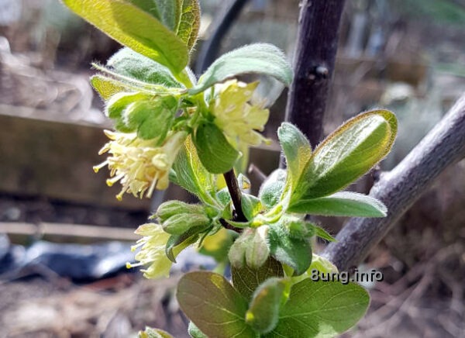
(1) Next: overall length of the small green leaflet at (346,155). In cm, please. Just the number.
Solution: 2.7
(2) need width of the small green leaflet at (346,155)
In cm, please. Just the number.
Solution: 1.0
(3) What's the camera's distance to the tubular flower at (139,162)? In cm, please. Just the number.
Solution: 14.9
